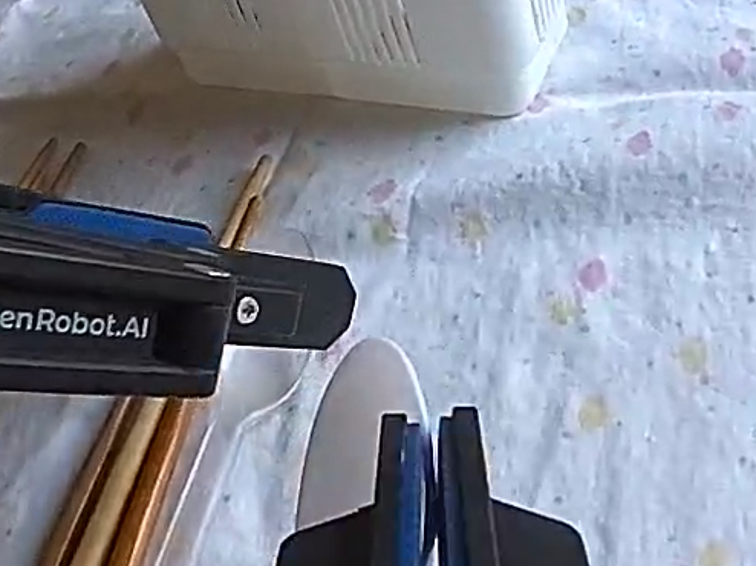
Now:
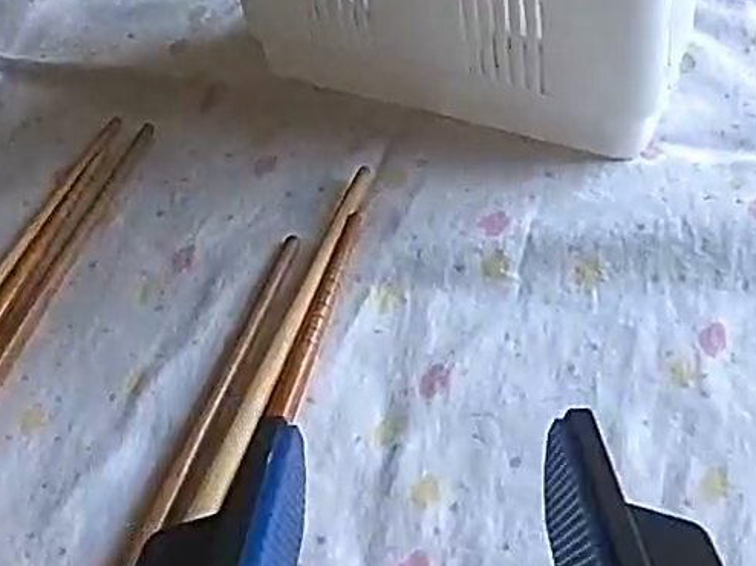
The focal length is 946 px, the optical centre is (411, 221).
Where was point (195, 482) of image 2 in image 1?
[115, 455]
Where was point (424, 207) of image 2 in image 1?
[319, 184]
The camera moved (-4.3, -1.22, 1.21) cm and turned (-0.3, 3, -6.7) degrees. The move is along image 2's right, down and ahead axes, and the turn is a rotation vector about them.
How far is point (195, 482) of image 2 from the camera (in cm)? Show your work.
Same point in image 1: (115, 455)
Lens distortion: too large to triangulate
Depth by eye ≈ 21.2 cm
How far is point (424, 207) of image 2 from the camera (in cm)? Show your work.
Same point in image 1: (319, 184)
Lens distortion: small
Corrected for the turn = (319, 184) rotated by (0.3, -3, 6.7) degrees = (274, 165)
Parallax in x = 274 − 424 = -150 px
Pixels from centre = 274 − 411 = -137 px
Depth = (focal length × move right − pixels from centre × move ahead) / parallax = (946 × (-4.3) − (-137) × 1.21) / (-150) = (-4067.8 − (-165.77)) / (-150) = -3902.03 / (-150) = 26.0 cm
